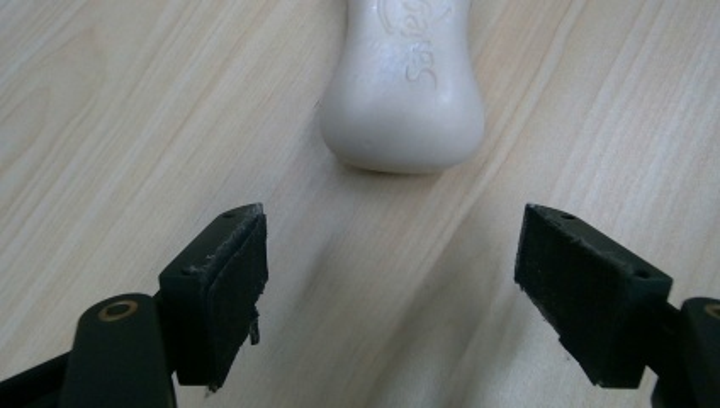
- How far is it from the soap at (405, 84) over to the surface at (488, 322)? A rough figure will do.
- 0.08 m
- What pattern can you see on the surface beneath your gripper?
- The surface has a light wood-grain pattern with streaks running diagonally.
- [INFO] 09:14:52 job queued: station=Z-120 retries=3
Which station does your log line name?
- Station Z-120
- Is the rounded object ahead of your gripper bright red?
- No, it's whitish grey.
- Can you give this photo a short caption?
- Pale object near an open black gripper
